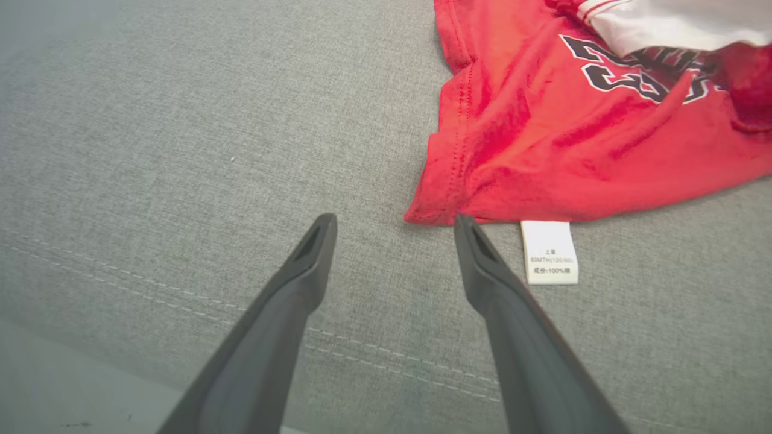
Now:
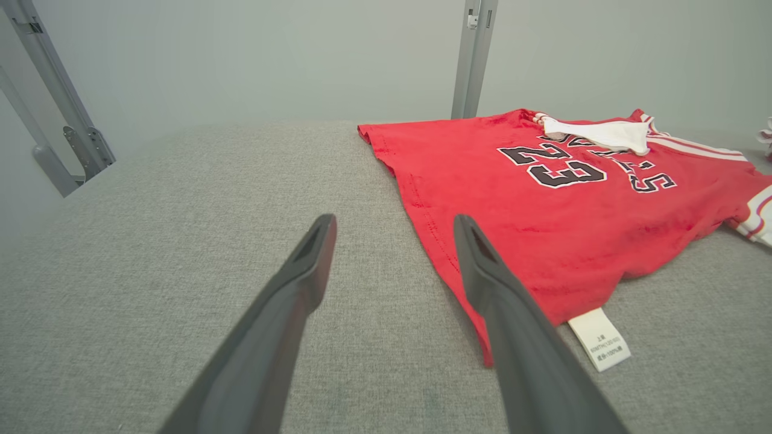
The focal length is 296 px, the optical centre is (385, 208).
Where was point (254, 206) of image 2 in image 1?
[365, 15]
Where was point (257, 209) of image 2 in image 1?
[369, 18]
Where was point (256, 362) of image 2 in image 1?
on the gripper
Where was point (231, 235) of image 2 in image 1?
[343, 34]
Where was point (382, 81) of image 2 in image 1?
out of view
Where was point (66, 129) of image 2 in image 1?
out of view
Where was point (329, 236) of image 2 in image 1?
on the gripper
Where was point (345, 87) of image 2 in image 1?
out of view
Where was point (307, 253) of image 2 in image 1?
on the gripper
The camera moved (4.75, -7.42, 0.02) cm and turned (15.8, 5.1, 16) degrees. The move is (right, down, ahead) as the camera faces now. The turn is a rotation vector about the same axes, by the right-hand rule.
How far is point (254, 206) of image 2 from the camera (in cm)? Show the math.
In image 1: (365, 15)
Lens distortion: small
With the camera's turn undone = (365, 15) rotated by (-15.8, -5.1, -16) degrees = (306, 127)
Disparity in y = 127 - 206 = -79 px
Pixels from centre = 127 - 208 = -81 px
Depth = (focal length × move down - pixels from centre × move ahead) / disparity = (296 × (-7.42) - (-81) × 0.02) / (-79) = (-2196.32 - (-1.62)) / (-79) = -2194.7 / (-79) = 27.8 cm
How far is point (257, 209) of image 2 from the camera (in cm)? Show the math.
In image 1: (369, 18)
Lens distortion: small
With the camera's turn undone = (369, 18) rotated by (-15.8, -5.1, -16) degrees = (310, 129)
Disparity in y = 129 - 209 = -80 px
Pixels from centre = 129 - 208 = -79 px
Depth = (focal length × move down - pixels from centre × move ahead) / disparity = (296 × (-7.42) - (-79) × 0.02) / (-80) = (-2196.32 - (-1.58)) / (-80) = -2194.74 / (-80) = 27.4 cm
